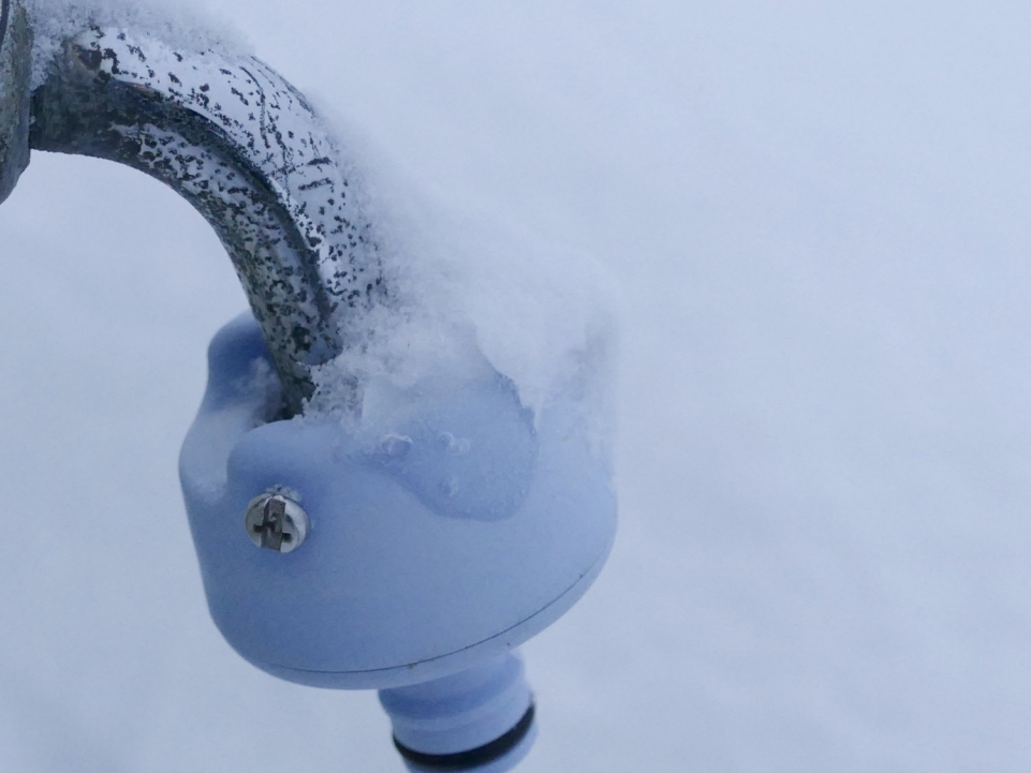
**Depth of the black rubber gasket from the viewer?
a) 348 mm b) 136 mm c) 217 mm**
a

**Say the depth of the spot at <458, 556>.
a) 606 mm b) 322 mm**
b

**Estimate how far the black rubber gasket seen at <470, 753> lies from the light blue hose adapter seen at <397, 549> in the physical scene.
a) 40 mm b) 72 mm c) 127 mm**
a

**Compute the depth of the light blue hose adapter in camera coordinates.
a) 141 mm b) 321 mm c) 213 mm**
b

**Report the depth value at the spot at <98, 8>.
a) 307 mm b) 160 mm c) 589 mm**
a

